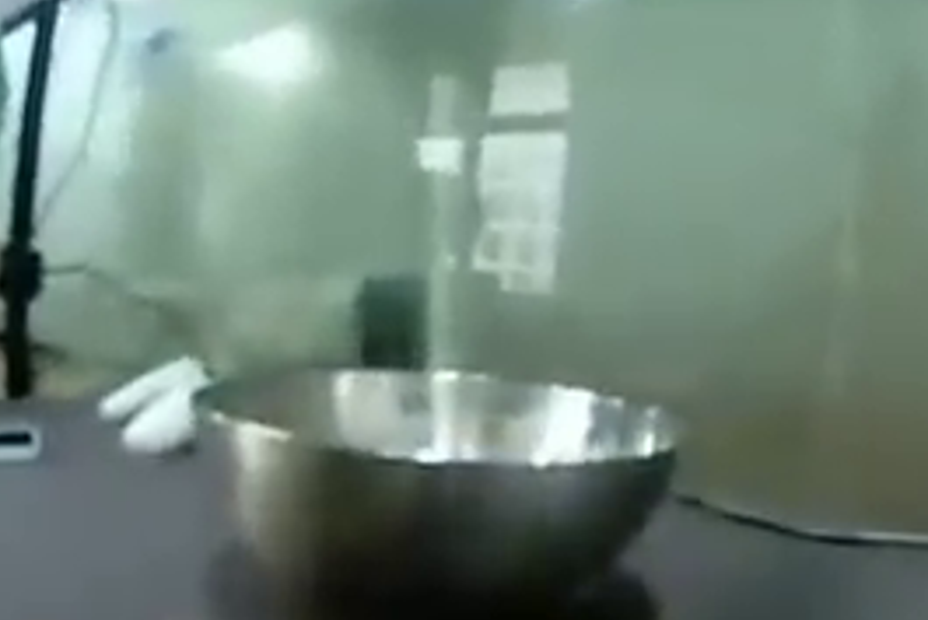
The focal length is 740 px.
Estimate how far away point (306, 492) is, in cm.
22.2
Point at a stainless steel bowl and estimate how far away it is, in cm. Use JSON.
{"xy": [464, 488], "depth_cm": 20.6}
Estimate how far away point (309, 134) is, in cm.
84.8
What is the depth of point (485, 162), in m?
0.690
